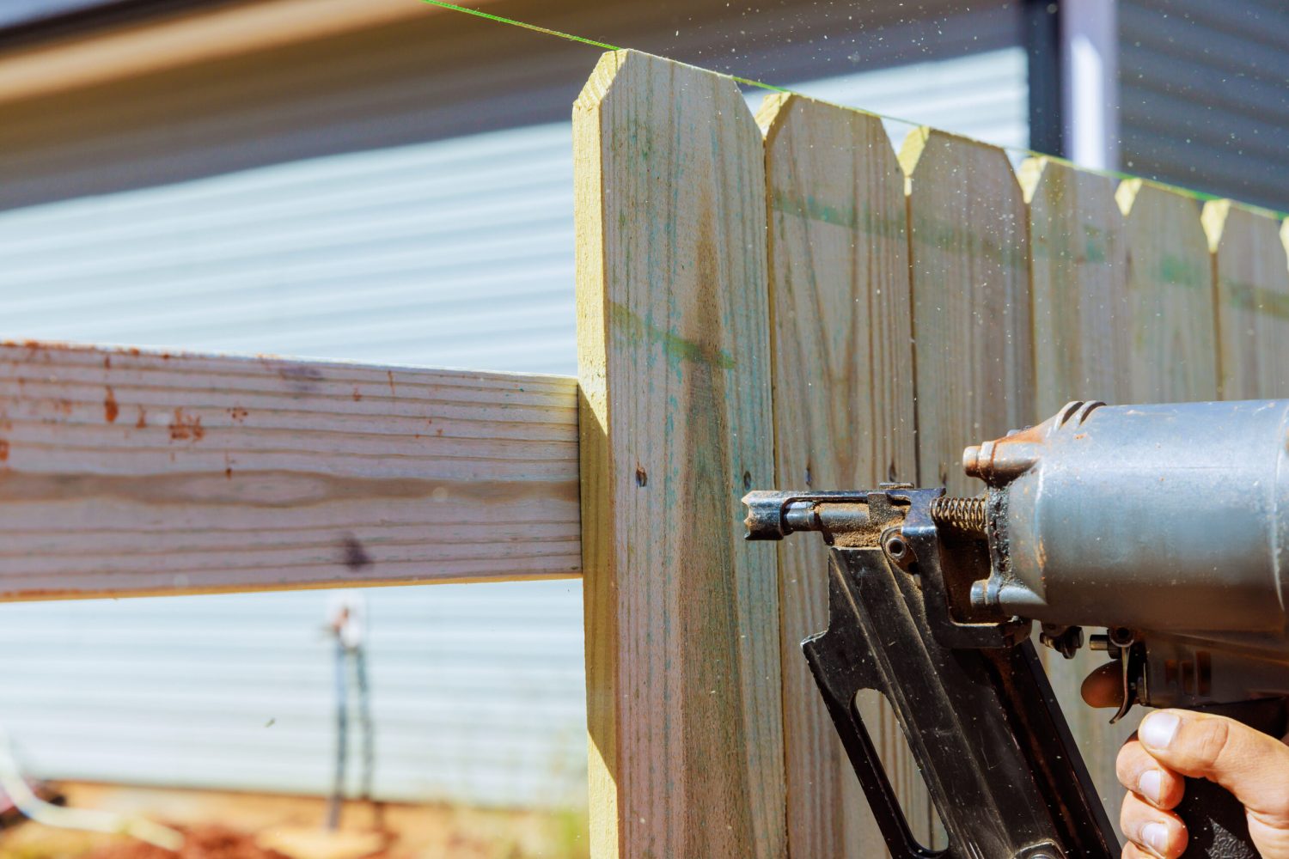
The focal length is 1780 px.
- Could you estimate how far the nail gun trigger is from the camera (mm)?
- about 828mm
